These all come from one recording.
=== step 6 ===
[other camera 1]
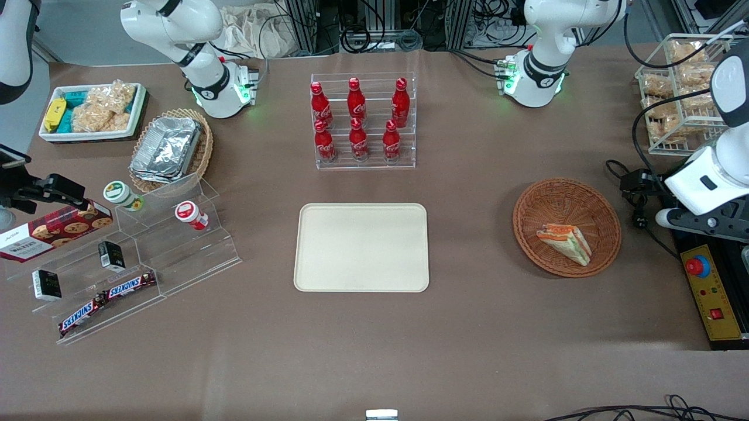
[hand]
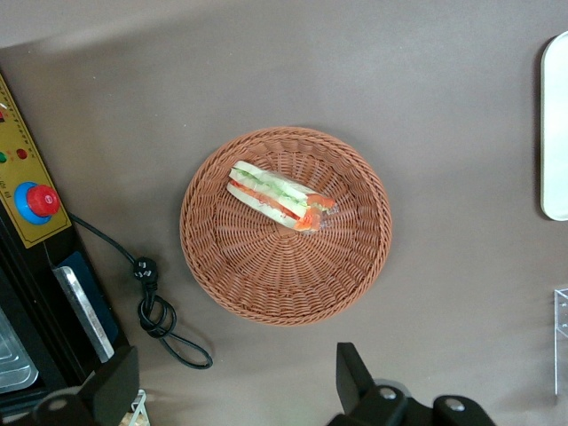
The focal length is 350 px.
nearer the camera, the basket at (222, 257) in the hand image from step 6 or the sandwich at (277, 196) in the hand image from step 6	The sandwich.
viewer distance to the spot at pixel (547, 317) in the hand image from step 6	57.0 centimetres.
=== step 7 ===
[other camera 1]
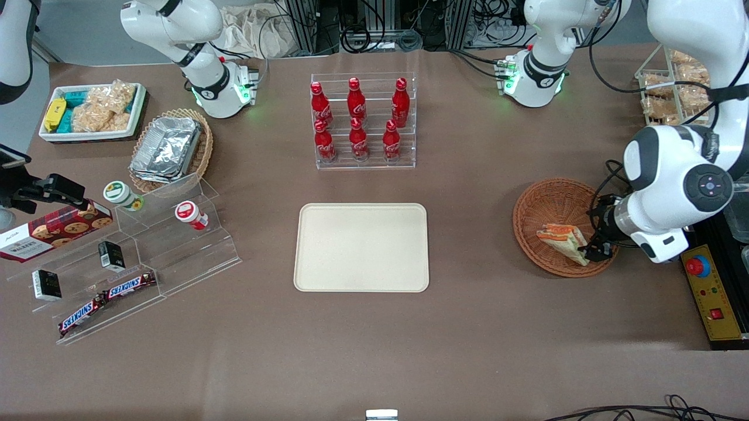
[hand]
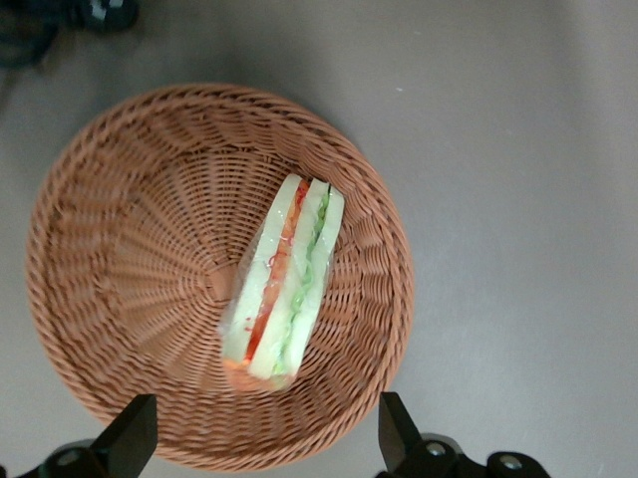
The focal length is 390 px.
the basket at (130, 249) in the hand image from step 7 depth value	30.5 centimetres.
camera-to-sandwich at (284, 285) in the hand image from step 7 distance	25.2 centimetres.
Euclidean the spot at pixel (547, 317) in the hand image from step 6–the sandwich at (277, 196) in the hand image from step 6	50.5 centimetres.
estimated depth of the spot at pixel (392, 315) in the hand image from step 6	57.0 centimetres.
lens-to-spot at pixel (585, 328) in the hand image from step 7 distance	31.7 centimetres.
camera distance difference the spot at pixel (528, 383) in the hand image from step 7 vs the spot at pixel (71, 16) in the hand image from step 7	5.6 centimetres.
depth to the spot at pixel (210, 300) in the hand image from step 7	31.8 centimetres.
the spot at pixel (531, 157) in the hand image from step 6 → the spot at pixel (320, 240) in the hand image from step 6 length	33.2 centimetres.
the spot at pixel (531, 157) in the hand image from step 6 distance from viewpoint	50.2 centimetres.
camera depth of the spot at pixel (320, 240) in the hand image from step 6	51.7 centimetres.
